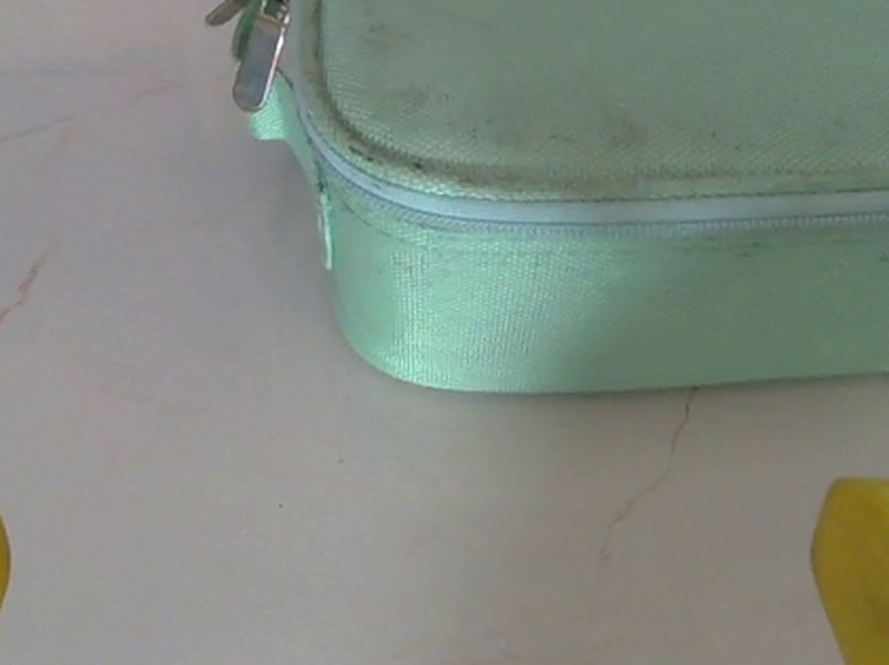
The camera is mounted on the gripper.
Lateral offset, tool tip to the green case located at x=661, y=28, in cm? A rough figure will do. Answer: right 6 centimeters
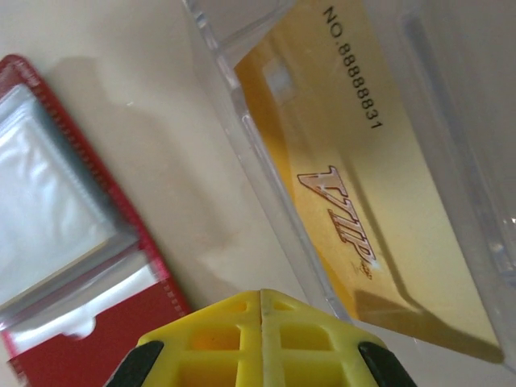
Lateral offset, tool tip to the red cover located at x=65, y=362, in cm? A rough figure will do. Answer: left 9 centimeters
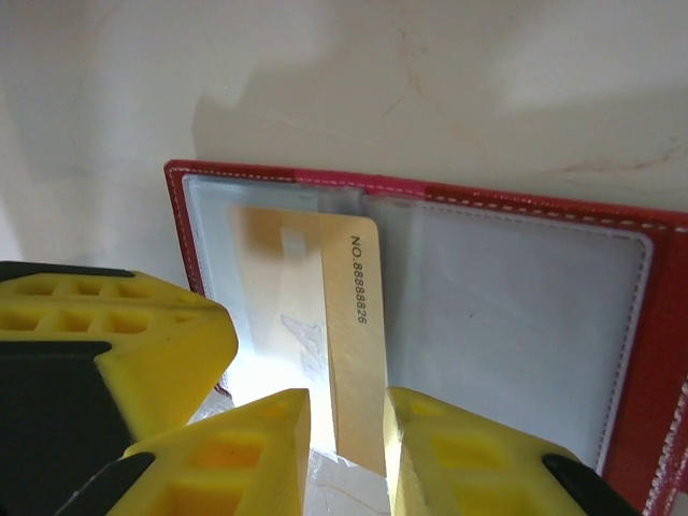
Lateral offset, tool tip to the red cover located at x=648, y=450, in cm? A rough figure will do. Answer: right 6 centimeters
